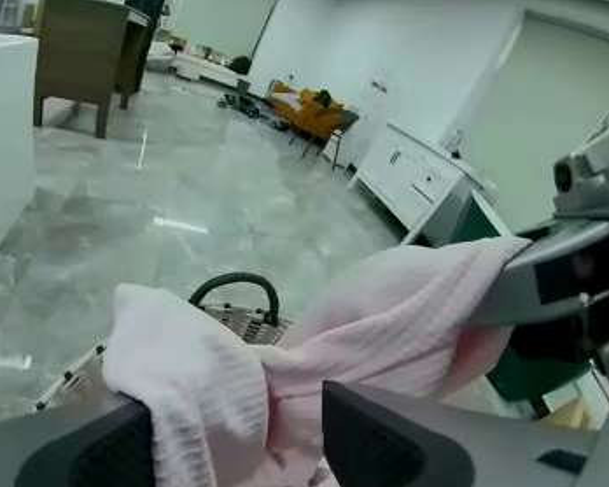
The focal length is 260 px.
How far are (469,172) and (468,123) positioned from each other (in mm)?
1043

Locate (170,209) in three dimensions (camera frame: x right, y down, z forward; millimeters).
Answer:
(-569, -152, 1035)

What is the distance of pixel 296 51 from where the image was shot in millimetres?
4651

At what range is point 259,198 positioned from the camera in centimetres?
153.8

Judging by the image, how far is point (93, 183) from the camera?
0.896 m

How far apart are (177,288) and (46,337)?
0.399 m

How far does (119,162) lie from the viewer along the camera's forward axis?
1.116 meters

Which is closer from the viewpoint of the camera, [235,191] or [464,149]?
[235,191]

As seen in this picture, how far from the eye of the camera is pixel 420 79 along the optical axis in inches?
108.48

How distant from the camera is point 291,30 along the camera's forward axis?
4394mm

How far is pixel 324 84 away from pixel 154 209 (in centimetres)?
431.5

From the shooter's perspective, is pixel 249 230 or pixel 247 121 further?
pixel 247 121

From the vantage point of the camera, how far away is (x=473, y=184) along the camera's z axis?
1914 millimetres

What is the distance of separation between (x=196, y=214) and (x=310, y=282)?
588mm

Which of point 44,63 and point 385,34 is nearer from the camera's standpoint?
point 44,63

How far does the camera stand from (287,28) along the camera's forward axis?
14.300 ft

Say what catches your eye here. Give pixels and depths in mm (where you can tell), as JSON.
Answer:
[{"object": "basket", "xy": [256, 319], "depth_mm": 315}, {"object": "cloth", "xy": [196, 389]}]

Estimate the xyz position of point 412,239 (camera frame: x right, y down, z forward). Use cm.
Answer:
(84.2, -3.6, 206.2)
